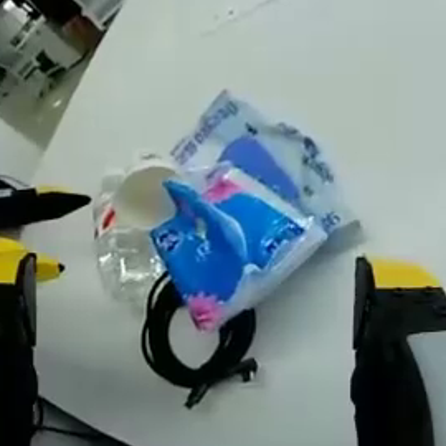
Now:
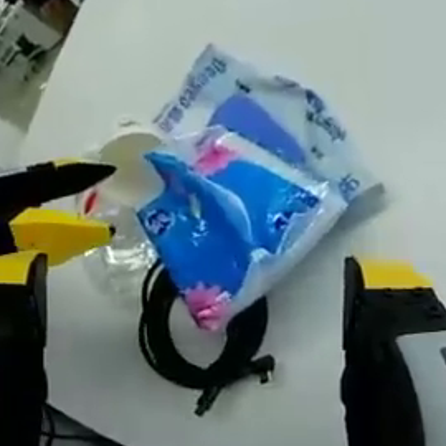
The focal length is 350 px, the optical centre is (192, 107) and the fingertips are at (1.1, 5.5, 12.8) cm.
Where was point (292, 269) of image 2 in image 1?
[278, 285]
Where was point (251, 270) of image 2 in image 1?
[243, 281]
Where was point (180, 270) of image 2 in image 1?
[185, 282]
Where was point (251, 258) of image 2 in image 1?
[244, 271]
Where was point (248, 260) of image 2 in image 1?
[241, 273]
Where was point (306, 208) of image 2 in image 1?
[293, 237]
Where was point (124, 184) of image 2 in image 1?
[139, 207]
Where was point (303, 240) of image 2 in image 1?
[287, 261]
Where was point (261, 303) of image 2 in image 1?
[250, 313]
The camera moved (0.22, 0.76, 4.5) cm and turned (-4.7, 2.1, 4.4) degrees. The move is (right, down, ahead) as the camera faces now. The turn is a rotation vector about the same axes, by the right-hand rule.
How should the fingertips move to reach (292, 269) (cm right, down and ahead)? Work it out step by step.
Same point in image 1: (278, 285)
Lens distortion: too large to triangulate
Depth by eye ≈ 19.8 cm
Right of the camera ≈ 6.3 cm
Down from the camera ≈ 10.2 cm
From the fingertips = (right, down, depth) − fingertips = (6.3, 10.2, 19.8) − (1.1, 5.5, 12.8) = (5.2, 4.7, 7.0) cm
Between the fingers? no
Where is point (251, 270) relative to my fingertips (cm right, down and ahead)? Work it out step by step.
Same point in image 1: (243, 281)
Lens distortion: too large to triangulate
Depth by eye ≈ 15.8 cm
Right of the camera ≈ 3.0 cm
Down from the camera ≈ 8.0 cm
From the fingertips = (right, down, depth) − fingertips = (3.0, 8.0, 15.8) − (1.1, 5.5, 12.8) = (1.9, 2.5, 3.0) cm
Between the fingers? no
